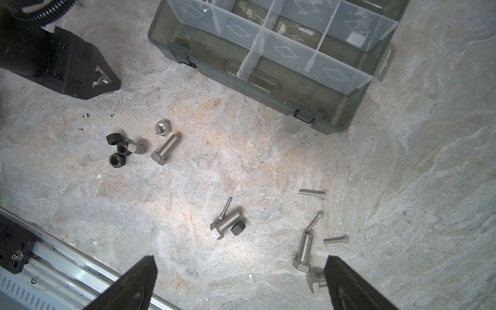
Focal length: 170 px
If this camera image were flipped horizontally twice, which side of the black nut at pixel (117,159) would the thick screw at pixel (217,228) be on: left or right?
Right.
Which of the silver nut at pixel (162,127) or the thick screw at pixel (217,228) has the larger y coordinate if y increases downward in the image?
The thick screw.
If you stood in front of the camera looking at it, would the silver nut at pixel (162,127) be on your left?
No.
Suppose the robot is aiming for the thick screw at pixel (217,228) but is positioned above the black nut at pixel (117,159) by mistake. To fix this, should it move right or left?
Right.
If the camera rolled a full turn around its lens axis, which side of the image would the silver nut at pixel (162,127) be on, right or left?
Left.
